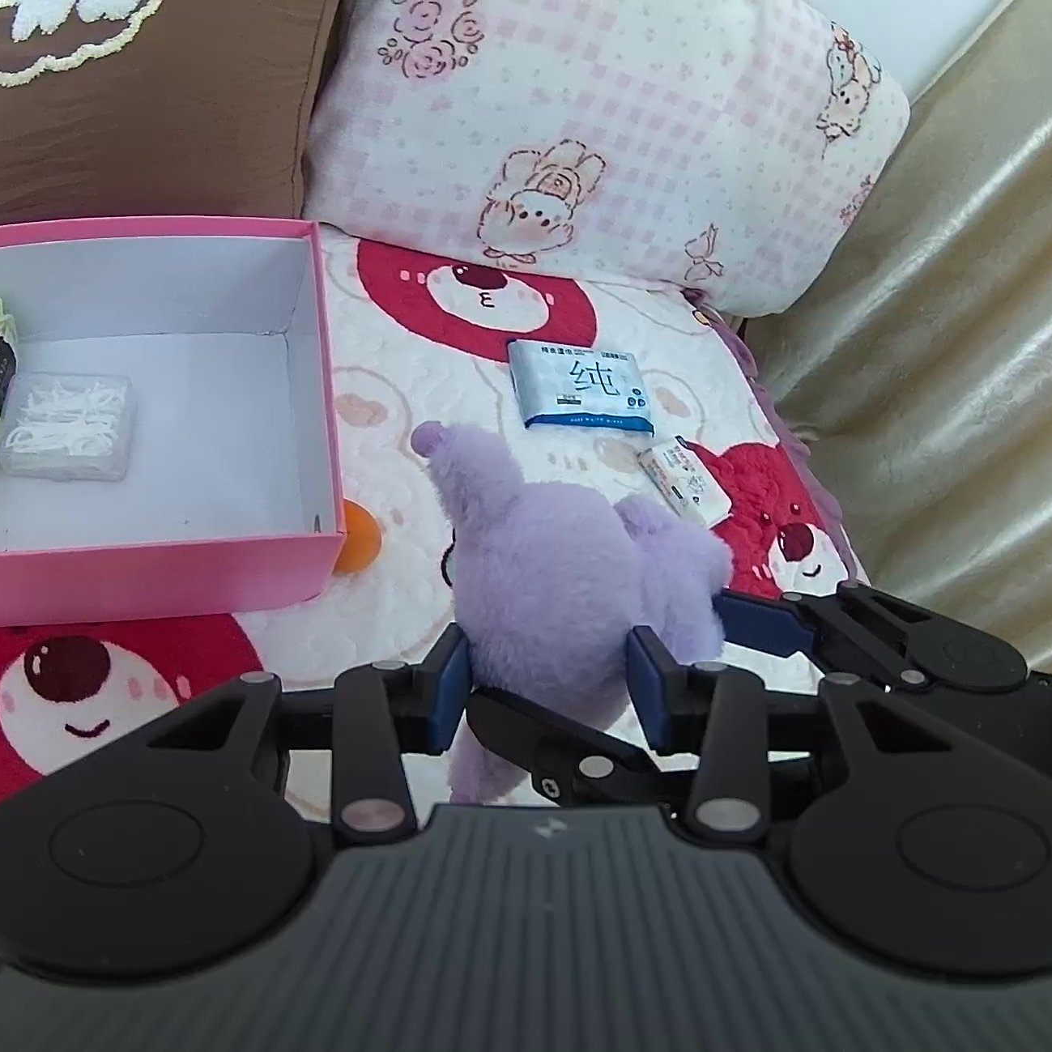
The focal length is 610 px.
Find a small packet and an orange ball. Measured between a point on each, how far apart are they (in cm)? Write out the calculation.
Small packet: at (683, 478), depth ~ 48.5 cm
Orange ball: at (359, 547), depth ~ 33.8 cm
Gap in the image plane ~ 22.4 cm
Depth gap = 48.5 - 33.8 = 14.7 cm
Straight-line distance = sqrt(gap in the image plane**2 + depth gap**2) = sqrt(22.4**2 + 14.7**2) = 26.8 cm
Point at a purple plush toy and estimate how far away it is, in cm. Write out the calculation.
Position in the image: (558, 567)
Edges: (507, 689), (588, 488)
Apparent size = sqrt((588 - 507)**2 + (689 - 488)**2) = 217 px
Physical size ~ 5.4 cm
Distance from the camera = focal length * physical size / apparent size = 610 * 5.4 / 217 = 15.2 cm
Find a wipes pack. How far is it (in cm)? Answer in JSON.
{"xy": [582, 385], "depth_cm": 48.1}
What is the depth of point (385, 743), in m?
0.076
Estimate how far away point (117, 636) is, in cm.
26.3
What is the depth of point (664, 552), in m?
0.182
